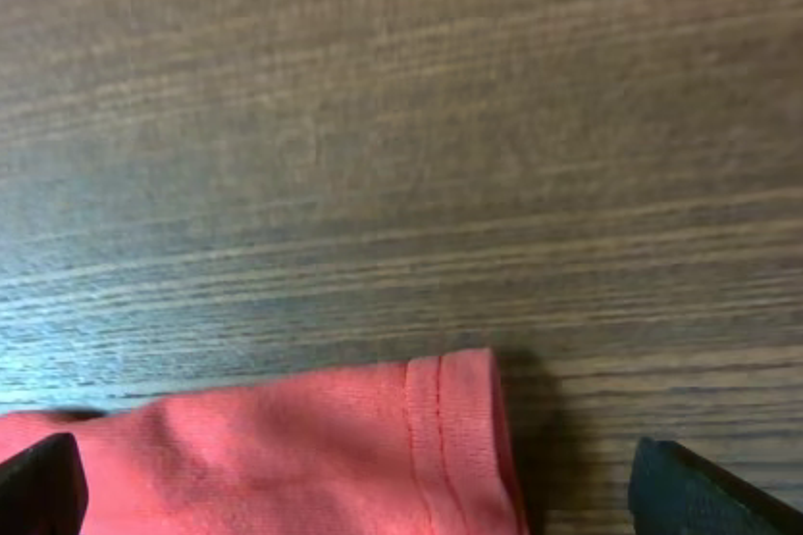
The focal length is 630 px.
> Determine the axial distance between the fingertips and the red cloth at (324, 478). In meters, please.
0.016 m
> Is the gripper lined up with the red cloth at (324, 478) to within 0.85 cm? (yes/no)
No
